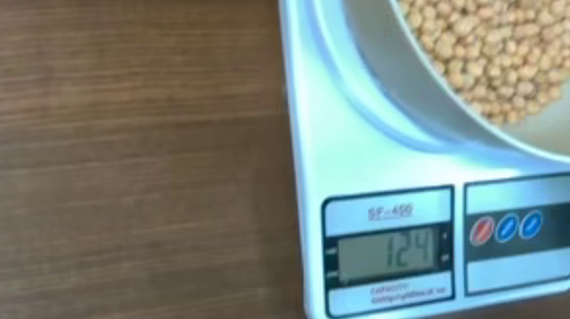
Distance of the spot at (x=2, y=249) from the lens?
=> Looks like 9.8 in.
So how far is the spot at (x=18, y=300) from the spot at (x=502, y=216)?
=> Somewhere around 8.7 in.
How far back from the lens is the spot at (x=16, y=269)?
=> Looks like 9.9 in.
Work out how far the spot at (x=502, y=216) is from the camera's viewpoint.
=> The spot at (x=502, y=216) sits about 12.1 in away.
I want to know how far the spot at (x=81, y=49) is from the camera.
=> 10.5 in or so.
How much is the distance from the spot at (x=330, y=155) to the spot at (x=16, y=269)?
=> Best guess: 5.4 in.
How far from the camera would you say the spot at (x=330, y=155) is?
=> It's 10.9 in away.
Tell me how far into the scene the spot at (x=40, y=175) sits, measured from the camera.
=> Looks like 10.1 in.
